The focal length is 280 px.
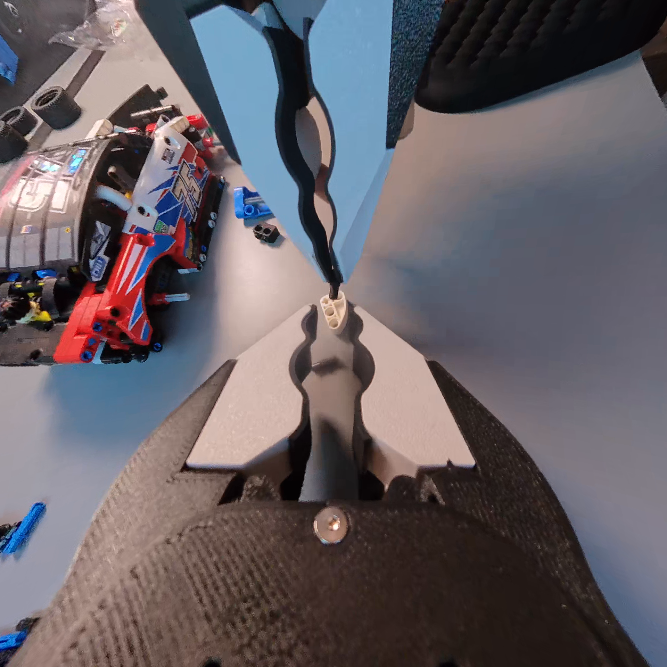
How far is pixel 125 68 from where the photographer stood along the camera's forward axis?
36.5 centimetres

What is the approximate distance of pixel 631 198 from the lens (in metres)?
0.163

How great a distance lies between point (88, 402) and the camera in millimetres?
184

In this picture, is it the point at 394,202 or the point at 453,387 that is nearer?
the point at 453,387

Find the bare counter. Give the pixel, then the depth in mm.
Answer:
(505, 288), 158 mm

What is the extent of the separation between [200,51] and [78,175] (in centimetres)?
11.9

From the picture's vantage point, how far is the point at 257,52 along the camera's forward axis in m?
0.088

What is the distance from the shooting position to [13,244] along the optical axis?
0.513 feet

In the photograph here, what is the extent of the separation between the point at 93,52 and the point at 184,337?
52.6cm

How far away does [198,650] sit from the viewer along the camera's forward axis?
0.037m

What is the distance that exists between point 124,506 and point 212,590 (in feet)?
0.090

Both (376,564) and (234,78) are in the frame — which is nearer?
(376,564)

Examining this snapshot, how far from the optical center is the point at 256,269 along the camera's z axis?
199 millimetres

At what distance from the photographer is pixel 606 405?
128 mm

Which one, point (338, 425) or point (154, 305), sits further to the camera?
point (154, 305)

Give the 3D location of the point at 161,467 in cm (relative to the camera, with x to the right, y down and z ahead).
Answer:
(-3.9, 3.0, 6.3)

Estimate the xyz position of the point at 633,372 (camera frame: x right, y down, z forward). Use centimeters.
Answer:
(14.0, 1.8, 13.1)

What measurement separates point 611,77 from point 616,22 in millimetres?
33
